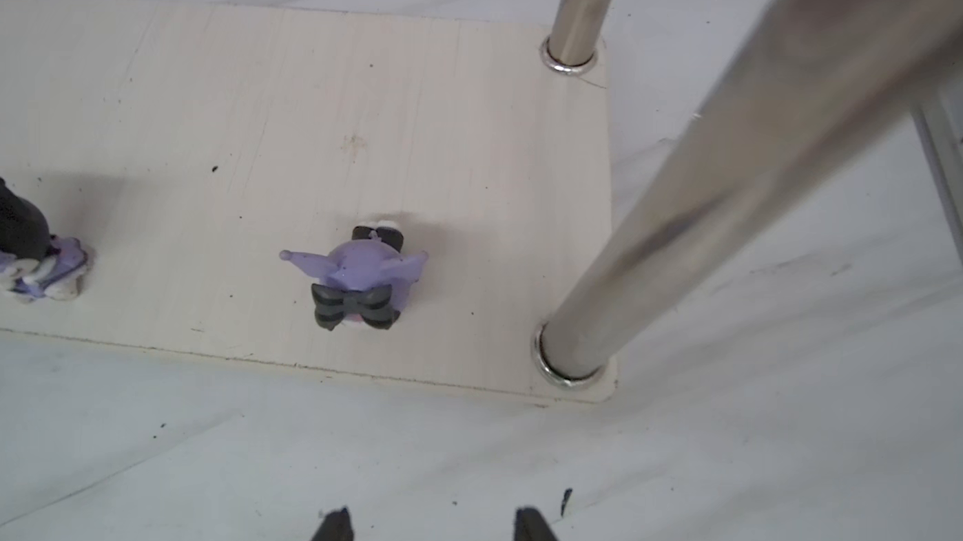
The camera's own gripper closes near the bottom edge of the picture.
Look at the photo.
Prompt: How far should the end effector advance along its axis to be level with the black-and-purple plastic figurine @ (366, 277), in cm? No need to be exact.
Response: 9 centimeters

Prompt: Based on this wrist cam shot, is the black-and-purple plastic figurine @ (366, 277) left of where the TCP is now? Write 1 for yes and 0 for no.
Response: 1

